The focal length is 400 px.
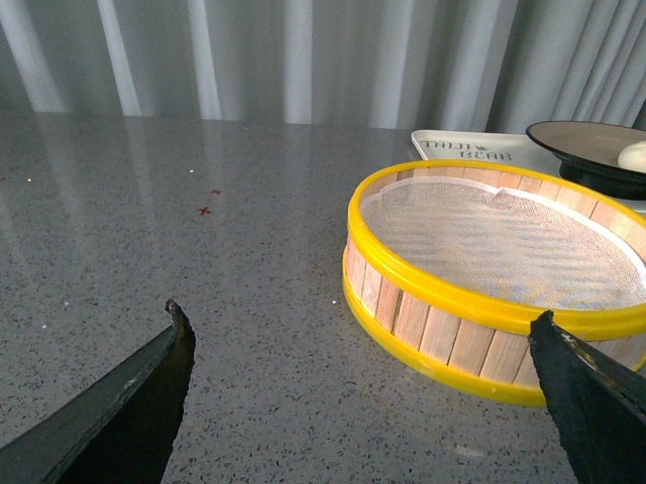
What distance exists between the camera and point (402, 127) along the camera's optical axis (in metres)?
0.701

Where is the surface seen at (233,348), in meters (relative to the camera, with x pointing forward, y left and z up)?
(0.255, 0.056, -0.064)

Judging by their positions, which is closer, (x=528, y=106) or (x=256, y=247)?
(x=256, y=247)

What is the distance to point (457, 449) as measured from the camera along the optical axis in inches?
8.00

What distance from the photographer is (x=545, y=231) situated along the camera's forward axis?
346 millimetres

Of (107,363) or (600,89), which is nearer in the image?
(107,363)

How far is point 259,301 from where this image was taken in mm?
295

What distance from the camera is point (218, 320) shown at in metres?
0.276

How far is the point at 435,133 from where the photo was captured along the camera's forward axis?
27.26 inches

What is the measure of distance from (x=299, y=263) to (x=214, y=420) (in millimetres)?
156

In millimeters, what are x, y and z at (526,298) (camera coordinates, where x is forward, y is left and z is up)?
(266, -135, -34)

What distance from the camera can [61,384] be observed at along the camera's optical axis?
8.86 inches

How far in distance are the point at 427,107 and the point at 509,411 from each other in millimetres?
592

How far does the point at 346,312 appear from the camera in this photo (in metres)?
0.291

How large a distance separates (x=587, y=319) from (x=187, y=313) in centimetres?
24.1

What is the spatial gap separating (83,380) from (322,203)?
285mm

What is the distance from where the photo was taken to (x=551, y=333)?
0.091m

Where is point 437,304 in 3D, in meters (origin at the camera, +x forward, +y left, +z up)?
(0.216, -0.061, -0.030)

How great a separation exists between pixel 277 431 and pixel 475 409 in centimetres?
11.0

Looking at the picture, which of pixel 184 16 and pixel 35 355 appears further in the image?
pixel 184 16

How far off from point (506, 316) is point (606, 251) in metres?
0.176

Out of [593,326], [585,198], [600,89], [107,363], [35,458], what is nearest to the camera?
[35,458]

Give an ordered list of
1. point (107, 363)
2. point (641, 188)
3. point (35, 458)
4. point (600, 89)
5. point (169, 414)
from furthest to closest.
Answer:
1. point (600, 89)
2. point (641, 188)
3. point (107, 363)
4. point (169, 414)
5. point (35, 458)

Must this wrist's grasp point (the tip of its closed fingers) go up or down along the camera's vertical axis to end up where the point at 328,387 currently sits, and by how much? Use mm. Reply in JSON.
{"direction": "down", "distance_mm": 59}

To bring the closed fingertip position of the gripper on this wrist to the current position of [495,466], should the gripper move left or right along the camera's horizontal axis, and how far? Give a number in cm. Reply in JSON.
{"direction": "right", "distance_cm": 7.6}

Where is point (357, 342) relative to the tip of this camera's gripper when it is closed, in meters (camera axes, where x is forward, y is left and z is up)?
(0.163, -0.014, -0.041)

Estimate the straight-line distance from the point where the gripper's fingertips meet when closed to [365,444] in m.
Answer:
0.129
